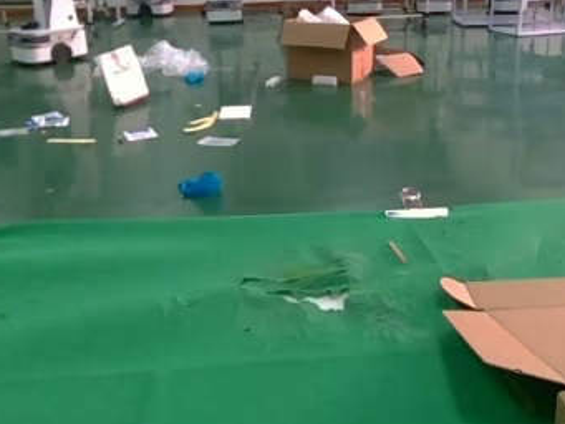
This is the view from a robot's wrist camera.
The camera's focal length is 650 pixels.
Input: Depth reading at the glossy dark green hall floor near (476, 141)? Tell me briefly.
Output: 10.4 ft, roughly.
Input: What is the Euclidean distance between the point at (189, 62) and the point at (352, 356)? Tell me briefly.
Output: ~13.4 ft
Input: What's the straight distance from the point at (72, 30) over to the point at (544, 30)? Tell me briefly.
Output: Somewhere around 12.3 ft.
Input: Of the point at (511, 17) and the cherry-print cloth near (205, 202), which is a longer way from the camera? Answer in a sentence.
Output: I don't see a cherry-print cloth.
